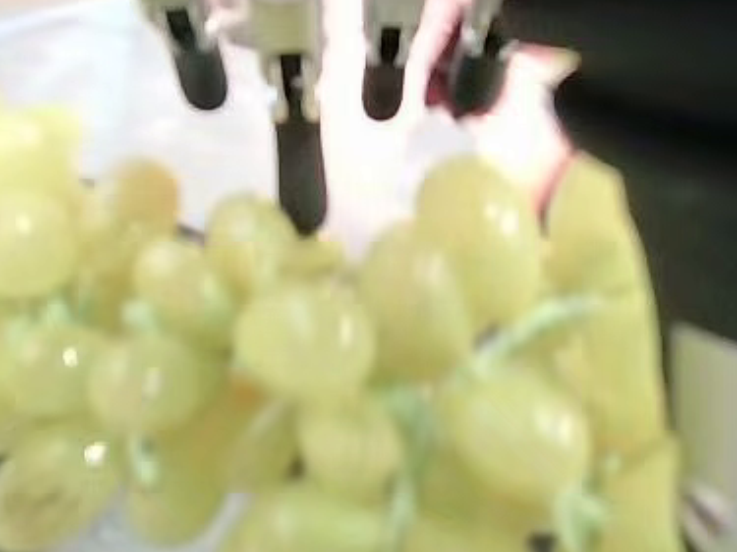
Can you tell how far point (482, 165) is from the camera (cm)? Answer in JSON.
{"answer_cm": 11.9}
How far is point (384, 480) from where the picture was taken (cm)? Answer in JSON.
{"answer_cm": 10.7}
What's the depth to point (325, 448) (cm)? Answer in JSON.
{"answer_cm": 10.7}
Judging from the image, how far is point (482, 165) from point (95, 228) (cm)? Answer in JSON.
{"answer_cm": 8.5}
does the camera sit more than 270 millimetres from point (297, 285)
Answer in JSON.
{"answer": false}
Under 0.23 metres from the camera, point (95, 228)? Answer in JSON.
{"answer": true}
